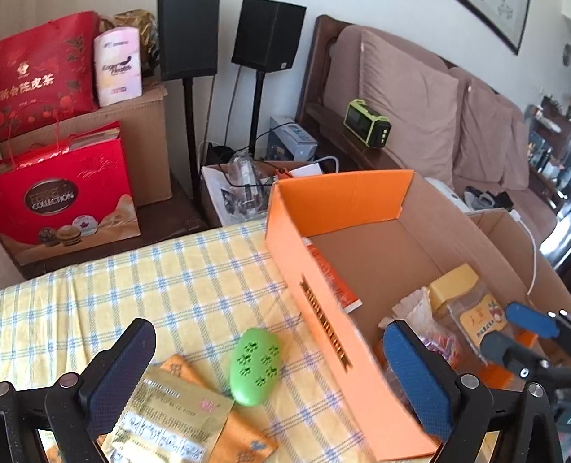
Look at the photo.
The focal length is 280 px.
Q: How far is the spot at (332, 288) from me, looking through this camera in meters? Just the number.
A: 0.207
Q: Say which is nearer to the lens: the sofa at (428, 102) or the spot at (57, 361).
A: spot at (57, 361)
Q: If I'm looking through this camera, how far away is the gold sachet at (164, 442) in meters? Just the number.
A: 0.158
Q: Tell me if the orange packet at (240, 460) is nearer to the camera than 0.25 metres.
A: Yes.
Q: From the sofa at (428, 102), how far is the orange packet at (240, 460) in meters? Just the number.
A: 1.095
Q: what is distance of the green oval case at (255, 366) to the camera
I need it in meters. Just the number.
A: 0.214
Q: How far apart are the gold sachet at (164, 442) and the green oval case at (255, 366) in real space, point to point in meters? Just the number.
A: 0.105
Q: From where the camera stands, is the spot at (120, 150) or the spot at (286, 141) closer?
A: spot at (120, 150)
